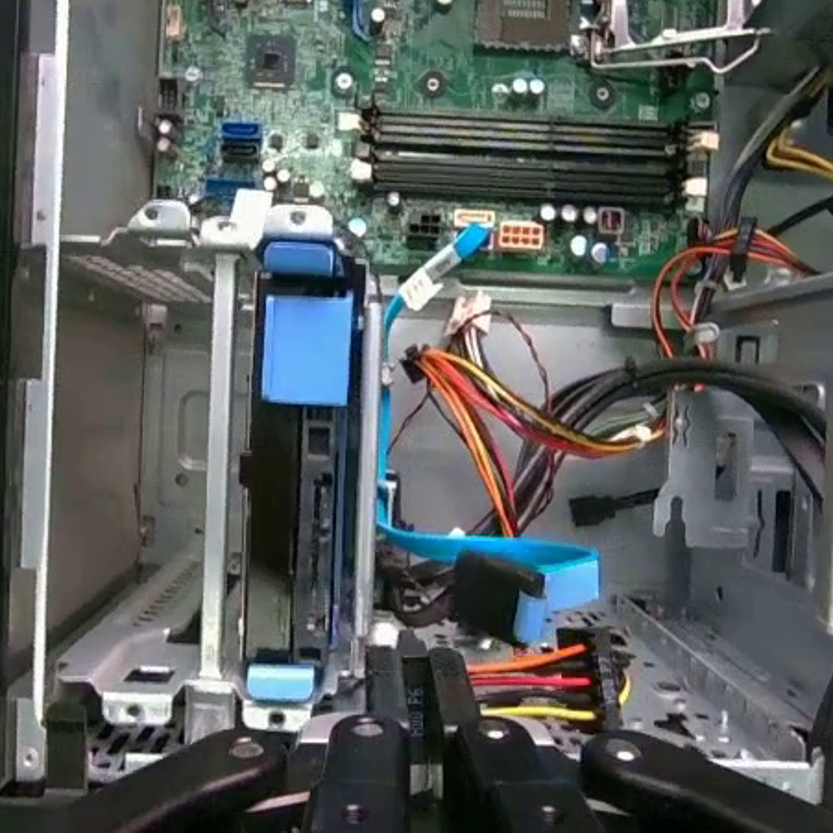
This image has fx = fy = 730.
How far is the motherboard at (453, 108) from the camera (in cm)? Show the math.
Actual size ≈ 24.1 cm
Edge pixels: (162, 98), (712, 117)
Size in pixels = sqrt((712 - 162)^2 + (117 - 98)^2) = 550 px
Distance = focal length * actual size / size in pixels = 730 * 24.1 / 550 = 32.0 cm
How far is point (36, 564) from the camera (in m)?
0.171
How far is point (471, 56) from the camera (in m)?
0.321
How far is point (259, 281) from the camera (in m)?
0.185
